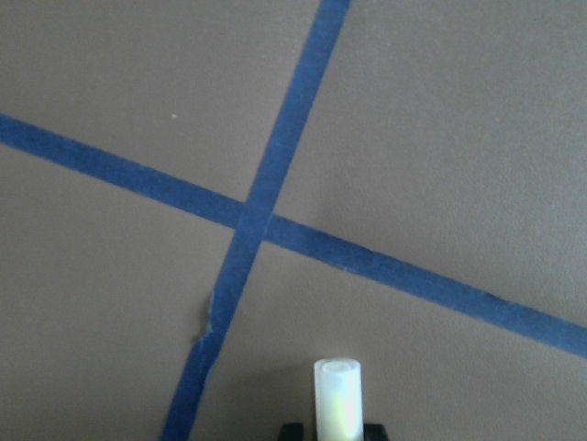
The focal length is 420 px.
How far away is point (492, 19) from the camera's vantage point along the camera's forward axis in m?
0.149

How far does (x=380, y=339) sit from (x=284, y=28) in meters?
0.115

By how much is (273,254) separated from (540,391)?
0.106 m

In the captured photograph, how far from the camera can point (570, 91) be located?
148 millimetres

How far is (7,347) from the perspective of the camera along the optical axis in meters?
0.153

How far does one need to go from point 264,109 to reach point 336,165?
0.032 m

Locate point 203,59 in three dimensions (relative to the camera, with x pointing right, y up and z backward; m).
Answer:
(-0.032, 0.057, -0.150)

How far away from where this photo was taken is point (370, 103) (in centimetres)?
15.0

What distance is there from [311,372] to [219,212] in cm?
6.5

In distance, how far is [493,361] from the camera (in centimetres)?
15.0

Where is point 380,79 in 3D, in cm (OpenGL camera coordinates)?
(3.0, 4.9, -15.0)

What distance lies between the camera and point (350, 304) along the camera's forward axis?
0.150 meters

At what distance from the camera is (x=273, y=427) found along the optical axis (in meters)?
0.151

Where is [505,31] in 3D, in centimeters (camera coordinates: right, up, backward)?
(7.4, 6.6, -14.8)

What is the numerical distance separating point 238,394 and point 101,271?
0.216 ft

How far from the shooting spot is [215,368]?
15.1 cm

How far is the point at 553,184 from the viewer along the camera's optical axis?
0.149m

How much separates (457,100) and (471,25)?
0.088ft
